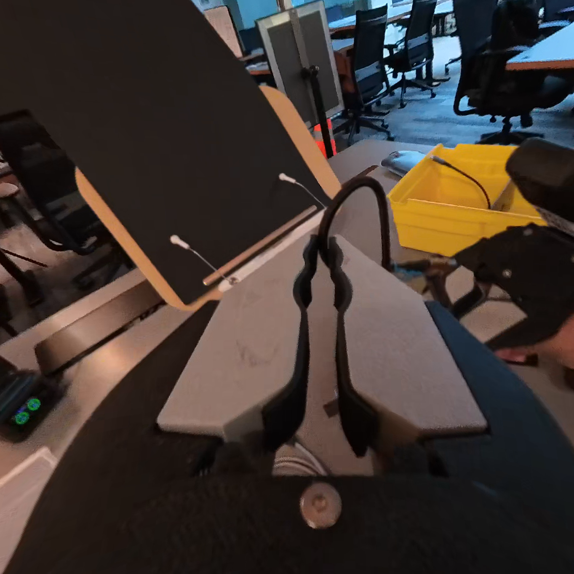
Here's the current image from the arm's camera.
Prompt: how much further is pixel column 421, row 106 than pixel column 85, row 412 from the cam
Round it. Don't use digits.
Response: two hundred ninety-seven centimetres

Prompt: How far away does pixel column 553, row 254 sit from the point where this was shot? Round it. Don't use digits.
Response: twenty-two centimetres

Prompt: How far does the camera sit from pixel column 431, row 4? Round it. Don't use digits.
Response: three hundred five centimetres

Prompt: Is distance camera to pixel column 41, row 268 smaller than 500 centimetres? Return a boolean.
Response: true

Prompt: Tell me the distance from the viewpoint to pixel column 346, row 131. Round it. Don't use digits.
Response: three hundred thirty-one centimetres

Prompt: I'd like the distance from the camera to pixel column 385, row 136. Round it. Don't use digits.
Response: three hundred two centimetres

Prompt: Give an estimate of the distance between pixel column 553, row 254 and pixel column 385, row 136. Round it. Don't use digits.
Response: three hundred twenty-three centimetres

